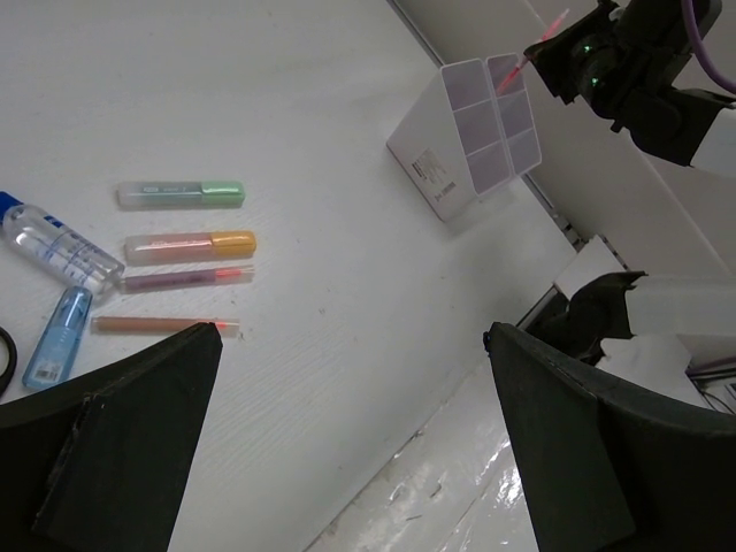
Does the blue marker @ (50, 367) appear on the right-hand side relative to the gripper? Answer yes or no.
Answer: No.
What's the along-axis gap between the gripper tips and the blue marker @ (50, 367)? In inches, please. A rough figure will do. Leave out the unit.
Answer: 3
